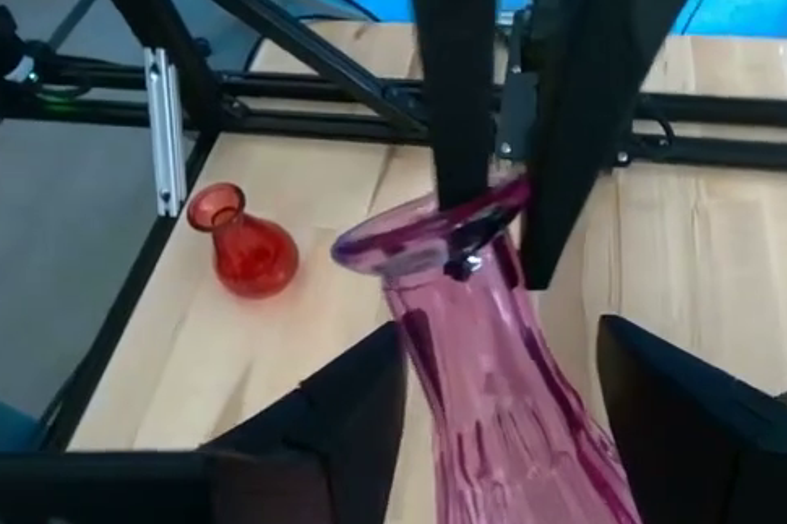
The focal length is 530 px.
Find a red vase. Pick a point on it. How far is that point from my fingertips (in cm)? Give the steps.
Where the fingertips would meet: pixel (504, 340), depth ≈ 10.9 cm
Red vase: pixel (257, 252), depth ≈ 42.9 cm
Forward = object depth − fingertip depth = 42.9 − 10.9 = 32.0 cm
Right of the fingertips ≈ -17.2 cm
Down from the fingertips ≈ -1.7 cm
Straight-line distance = √(forward² + right² + down²) = √(32.0² + (-17.2)² + (-1.7)²) = 36.4 cm
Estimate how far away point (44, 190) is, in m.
1.62
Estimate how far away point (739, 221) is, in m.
0.46
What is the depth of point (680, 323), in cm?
41.8
